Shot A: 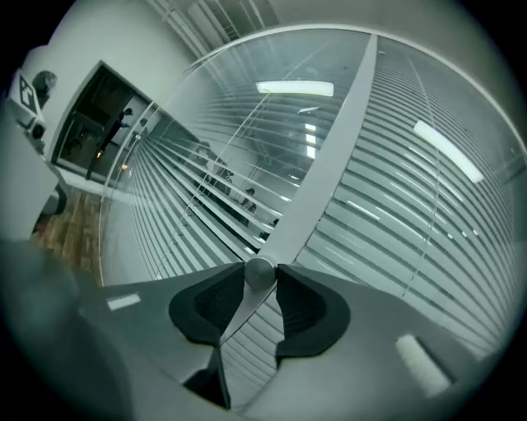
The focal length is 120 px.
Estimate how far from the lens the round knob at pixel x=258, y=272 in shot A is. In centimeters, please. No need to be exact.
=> 10 centimeters
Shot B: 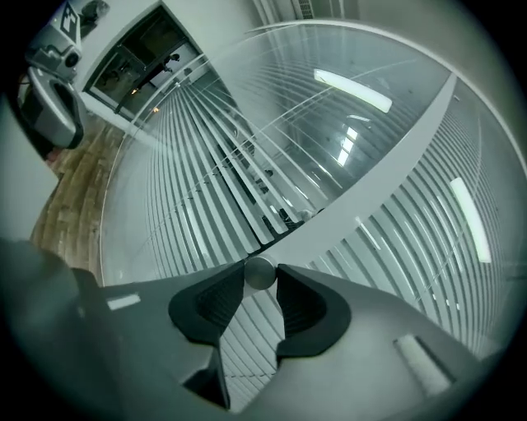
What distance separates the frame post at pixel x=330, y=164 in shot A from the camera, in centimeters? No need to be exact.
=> 11 centimeters
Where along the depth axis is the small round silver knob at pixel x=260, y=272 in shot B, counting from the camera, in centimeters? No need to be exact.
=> 10 centimeters
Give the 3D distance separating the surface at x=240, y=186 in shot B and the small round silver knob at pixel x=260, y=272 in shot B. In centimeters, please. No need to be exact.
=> 12 centimeters
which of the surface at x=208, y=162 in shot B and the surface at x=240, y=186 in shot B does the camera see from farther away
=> The surface at x=208, y=162 in shot B
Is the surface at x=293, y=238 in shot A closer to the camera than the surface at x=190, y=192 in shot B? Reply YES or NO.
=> YES
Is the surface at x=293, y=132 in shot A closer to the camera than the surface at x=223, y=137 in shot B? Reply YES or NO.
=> YES
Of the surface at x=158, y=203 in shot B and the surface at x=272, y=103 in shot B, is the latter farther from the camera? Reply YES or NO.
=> NO
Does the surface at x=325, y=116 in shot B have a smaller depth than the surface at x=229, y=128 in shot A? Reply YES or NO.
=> YES
